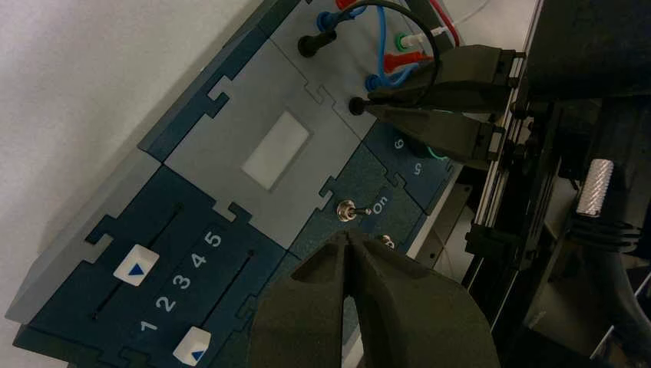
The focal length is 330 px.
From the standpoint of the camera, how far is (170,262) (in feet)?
0.617

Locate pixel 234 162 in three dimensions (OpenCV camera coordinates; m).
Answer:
(-0.054, -0.014, 0.201)

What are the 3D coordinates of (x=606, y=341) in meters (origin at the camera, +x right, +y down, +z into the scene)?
(0.350, 0.194, 0.409)

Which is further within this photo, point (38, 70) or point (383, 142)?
point (383, 142)

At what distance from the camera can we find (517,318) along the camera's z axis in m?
0.421

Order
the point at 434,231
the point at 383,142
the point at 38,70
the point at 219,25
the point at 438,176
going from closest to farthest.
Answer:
the point at 38,70 → the point at 219,25 → the point at 383,142 → the point at 438,176 → the point at 434,231

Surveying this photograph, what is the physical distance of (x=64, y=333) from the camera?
16.5 cm

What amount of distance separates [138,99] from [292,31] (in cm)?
10.2

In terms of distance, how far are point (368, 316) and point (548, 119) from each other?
0.121 meters

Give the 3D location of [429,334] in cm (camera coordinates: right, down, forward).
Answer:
(2.2, 3.1, 6.9)

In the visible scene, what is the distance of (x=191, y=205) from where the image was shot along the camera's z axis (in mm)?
191

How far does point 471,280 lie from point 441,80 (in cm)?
39.8

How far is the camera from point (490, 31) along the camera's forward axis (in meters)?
0.337

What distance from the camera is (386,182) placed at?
272mm

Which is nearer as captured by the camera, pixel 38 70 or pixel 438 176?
pixel 38 70

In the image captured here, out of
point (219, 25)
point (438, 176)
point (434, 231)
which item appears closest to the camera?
point (219, 25)

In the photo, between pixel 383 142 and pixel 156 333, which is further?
pixel 383 142

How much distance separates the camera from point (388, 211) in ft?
0.913

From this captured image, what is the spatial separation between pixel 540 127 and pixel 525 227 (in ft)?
0.159

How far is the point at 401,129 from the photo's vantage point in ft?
0.643

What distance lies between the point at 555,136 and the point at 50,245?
255mm

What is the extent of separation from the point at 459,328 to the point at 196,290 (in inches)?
6.67

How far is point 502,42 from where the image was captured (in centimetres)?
34.9
